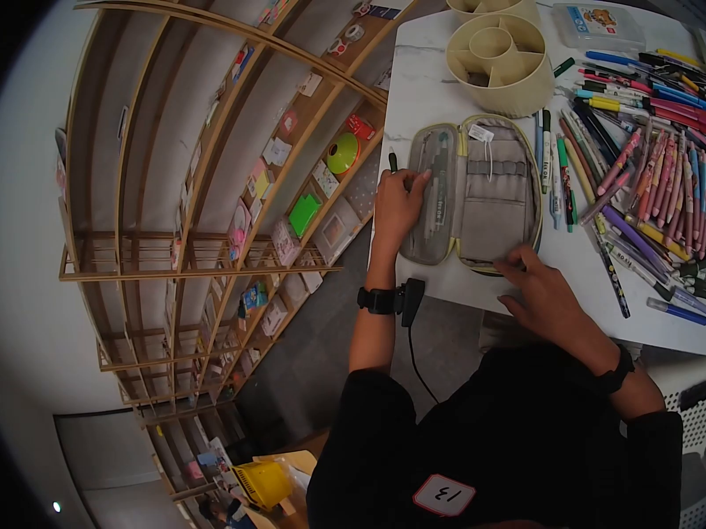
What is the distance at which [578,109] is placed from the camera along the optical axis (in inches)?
8.87

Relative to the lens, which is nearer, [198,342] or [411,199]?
[411,199]

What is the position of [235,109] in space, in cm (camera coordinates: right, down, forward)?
(-41.8, -52.5, 76.0)

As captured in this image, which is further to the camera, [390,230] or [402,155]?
[402,155]

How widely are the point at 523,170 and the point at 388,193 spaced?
19.4 centimetres

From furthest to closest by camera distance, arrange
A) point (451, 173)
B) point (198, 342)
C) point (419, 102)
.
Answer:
point (198, 342), point (419, 102), point (451, 173)

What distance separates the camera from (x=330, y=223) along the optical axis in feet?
4.909

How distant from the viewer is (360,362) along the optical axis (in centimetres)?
37.4

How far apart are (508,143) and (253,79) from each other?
0.787 meters

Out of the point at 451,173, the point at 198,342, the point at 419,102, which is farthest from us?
the point at 198,342

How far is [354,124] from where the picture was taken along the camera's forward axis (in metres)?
0.886

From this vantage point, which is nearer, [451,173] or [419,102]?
[451,173]

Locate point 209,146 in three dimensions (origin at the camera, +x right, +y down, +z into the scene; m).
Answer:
(-0.409, -0.323, 0.630)

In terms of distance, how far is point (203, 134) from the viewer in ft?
2.391

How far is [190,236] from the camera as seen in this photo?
41.49 inches

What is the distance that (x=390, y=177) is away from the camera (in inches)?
14.79

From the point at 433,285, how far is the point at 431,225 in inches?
3.95

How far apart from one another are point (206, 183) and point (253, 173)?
0.656 ft

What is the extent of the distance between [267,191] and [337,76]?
0.453 meters

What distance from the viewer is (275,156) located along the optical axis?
83.1 centimetres

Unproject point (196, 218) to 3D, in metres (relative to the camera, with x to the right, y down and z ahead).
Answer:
(-0.684, -0.196, 1.029)

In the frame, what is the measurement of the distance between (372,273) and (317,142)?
92.1cm

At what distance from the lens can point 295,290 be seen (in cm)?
167.7
